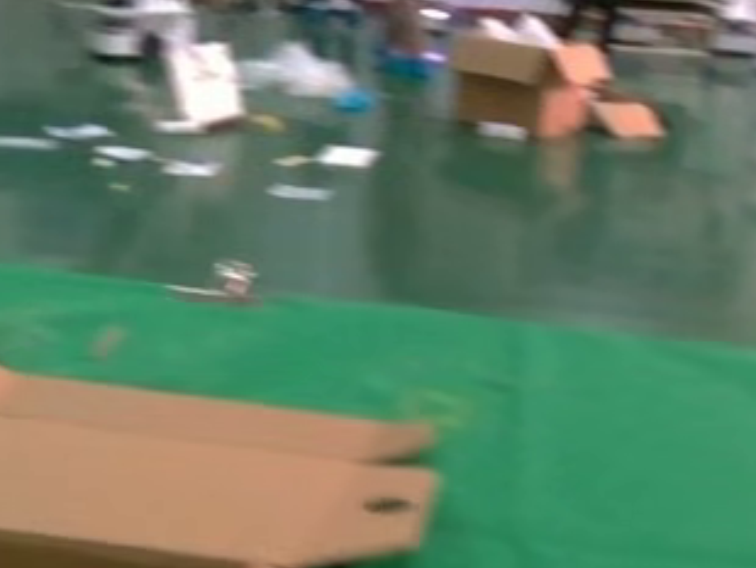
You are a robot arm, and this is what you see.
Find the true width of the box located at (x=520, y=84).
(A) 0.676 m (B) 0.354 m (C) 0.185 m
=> B
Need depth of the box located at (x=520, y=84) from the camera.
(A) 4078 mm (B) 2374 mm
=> A
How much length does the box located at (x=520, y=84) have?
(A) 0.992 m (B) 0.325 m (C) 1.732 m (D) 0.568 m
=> D
